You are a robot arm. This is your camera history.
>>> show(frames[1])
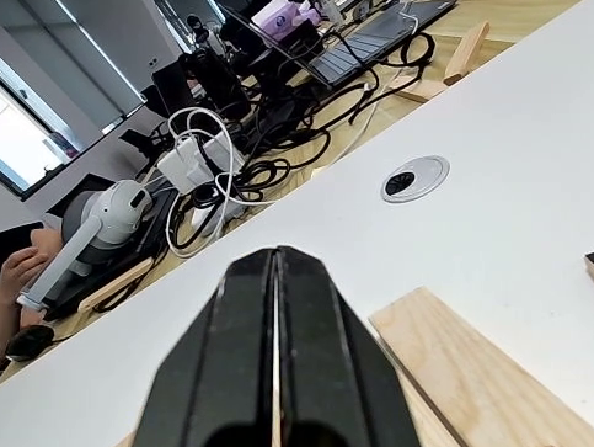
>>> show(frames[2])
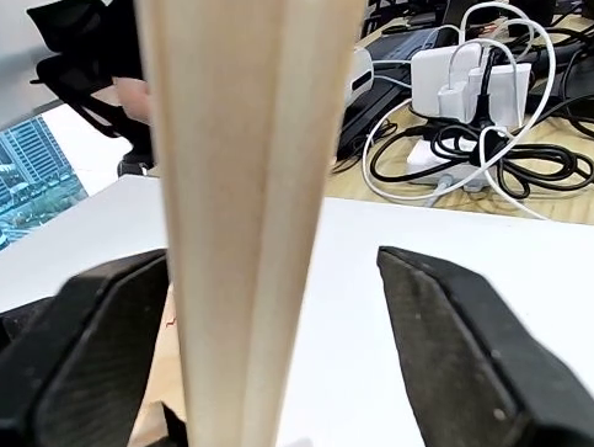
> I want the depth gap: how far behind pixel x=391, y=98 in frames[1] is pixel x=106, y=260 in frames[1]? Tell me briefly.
by 123 millimeters
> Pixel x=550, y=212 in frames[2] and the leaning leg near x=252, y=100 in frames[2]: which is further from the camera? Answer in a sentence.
It would be pixel x=550, y=212 in frames[2].
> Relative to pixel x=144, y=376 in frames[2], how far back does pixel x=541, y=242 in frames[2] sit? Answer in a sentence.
The gap is 223 millimeters.
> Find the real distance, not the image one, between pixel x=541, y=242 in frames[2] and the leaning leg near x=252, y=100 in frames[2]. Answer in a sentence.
The distance is about 319 millimeters.
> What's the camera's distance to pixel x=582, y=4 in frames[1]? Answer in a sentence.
That's 376 millimeters.
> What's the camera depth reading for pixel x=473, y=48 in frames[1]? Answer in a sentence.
Pixel x=473, y=48 in frames[1] sits about 448 millimeters away.
